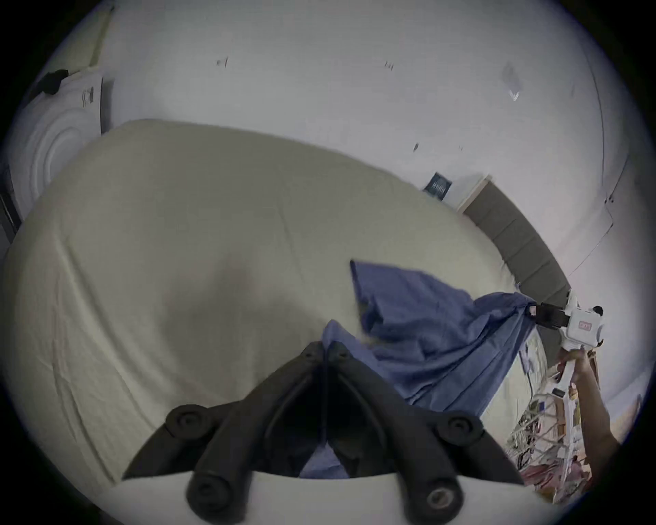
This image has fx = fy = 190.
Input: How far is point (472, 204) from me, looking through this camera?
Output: I'd say 1015 millimeters.
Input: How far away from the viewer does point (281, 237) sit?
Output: Roughly 318 millimeters.
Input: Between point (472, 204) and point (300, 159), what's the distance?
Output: About 1143 millimeters, straight-line.
